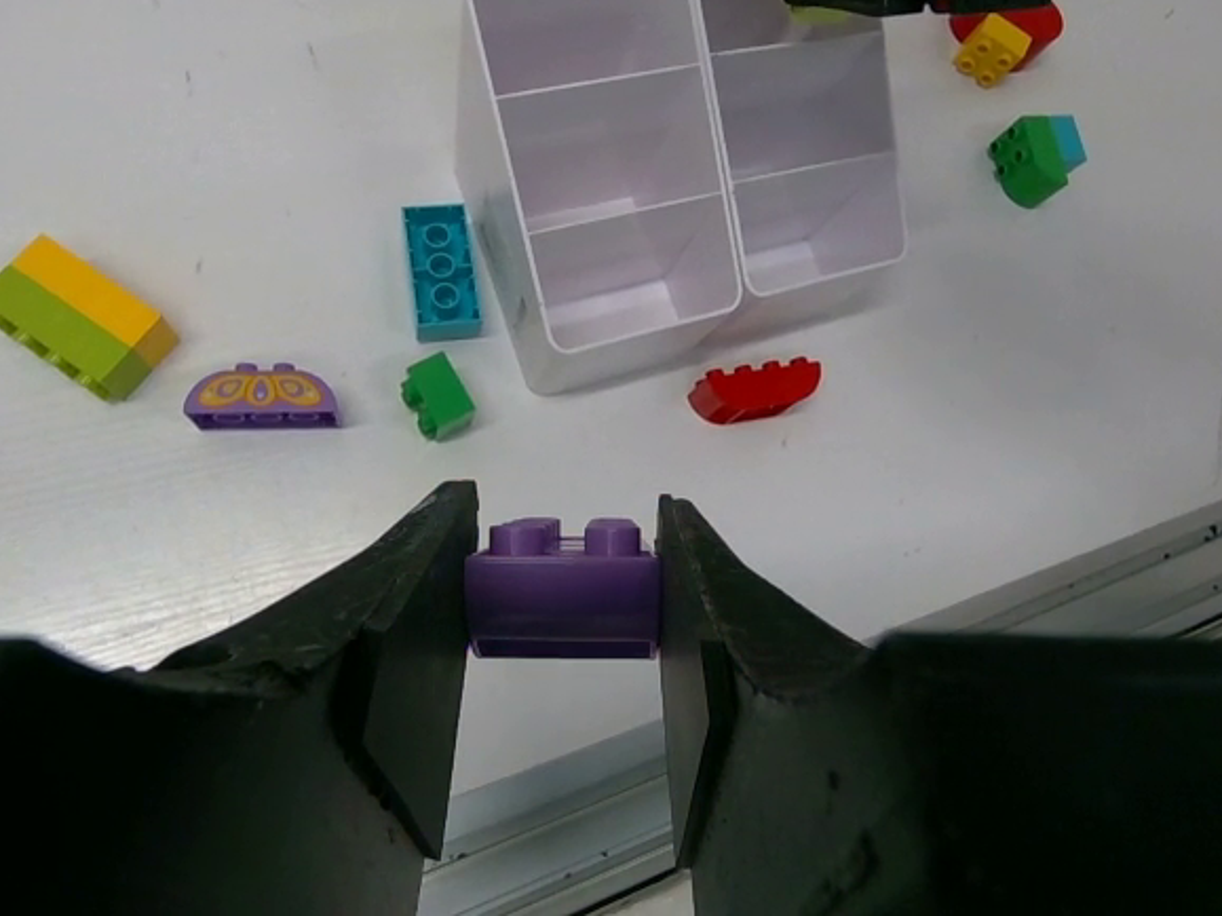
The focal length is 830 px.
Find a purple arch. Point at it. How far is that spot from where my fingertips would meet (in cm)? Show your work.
Where the fingertips would meet: pixel (565, 509), depth ≈ 14.9 cm
Purple arch: pixel (262, 397), depth ≈ 35.9 cm
Forward = object depth - fingertip depth = 35.9 - 14.9 = 21.0 cm
Right of the fingertips ≈ -14.0 cm
Down from the fingertips ≈ -2.5 cm
Total distance = √(forward² + right² + down²) = √(21.0² + (-14.0)² + (-2.5)²) = 25.4 cm
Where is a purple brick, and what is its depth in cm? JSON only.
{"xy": [562, 587], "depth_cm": 13.4}
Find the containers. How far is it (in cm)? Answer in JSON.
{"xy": [494, 180], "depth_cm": 35.6}
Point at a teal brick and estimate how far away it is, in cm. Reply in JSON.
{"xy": [435, 271], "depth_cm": 41.5}
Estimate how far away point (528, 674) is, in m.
0.384
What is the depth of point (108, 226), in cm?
39.3
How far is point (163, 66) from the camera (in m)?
0.421
